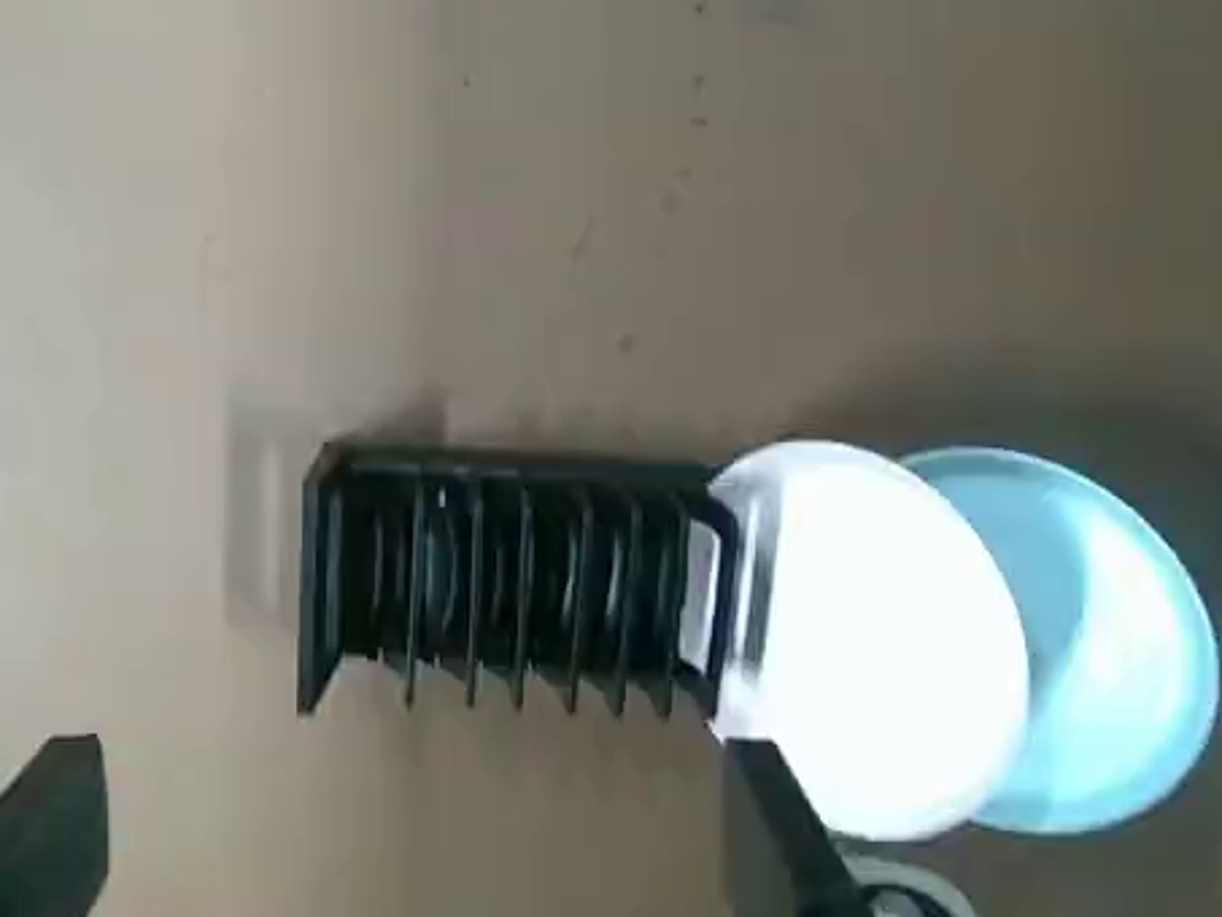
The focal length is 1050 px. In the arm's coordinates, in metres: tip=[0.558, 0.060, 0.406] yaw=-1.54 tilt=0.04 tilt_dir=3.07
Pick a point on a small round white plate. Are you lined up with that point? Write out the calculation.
Small round white plate: at (880, 645)
Where the gripper would land: (467, 370)
Error right in the image ≈ 0.201 m
Error up in the image ≈ -0.128 m
Image right, in the arm's axes = (cos(yaw), sin(yaw)) = (cos(-1.54), sin(-1.54)) = (0.031, -1.000)
Image up, in the arm's axes = (-sin(yaw), cos(yaw)) = (1.000, 0.031)
Move = error right * image right + error up * image up = 0.201 * (0.031, -1.000) + (-0.128) * (1.000, 0.031) = (-0.122, -0.205) m
Goal = tip + move = (0.558, 0.060) + (-0.122, -0.205) = (0.436, -0.145) m
Distance to move = sqrt((-0.122)^2 + (-0.205)^2) = 0.239 m
Lined up (within 0.02 m)? 0.239 >= 0.02, so no
